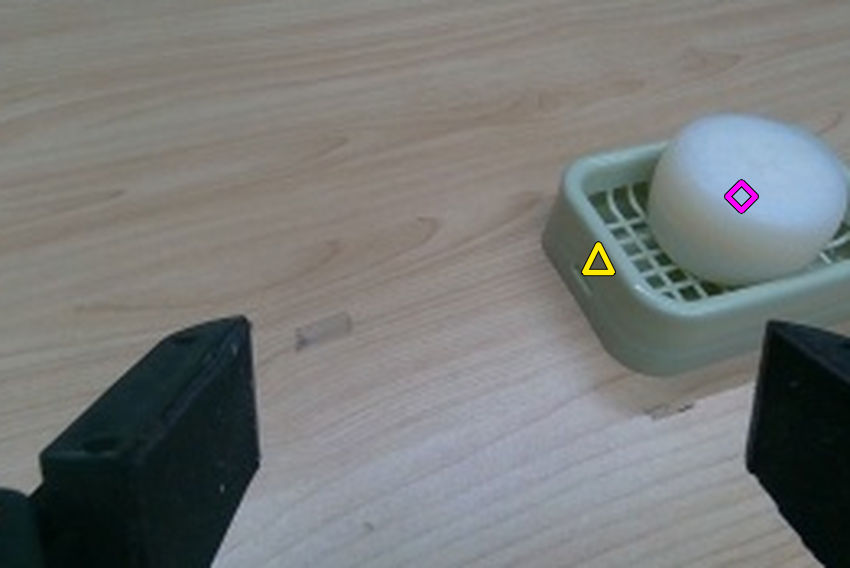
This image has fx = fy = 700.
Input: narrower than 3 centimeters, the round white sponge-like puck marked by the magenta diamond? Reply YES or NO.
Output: NO
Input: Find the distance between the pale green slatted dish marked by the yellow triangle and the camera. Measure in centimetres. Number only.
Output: 25
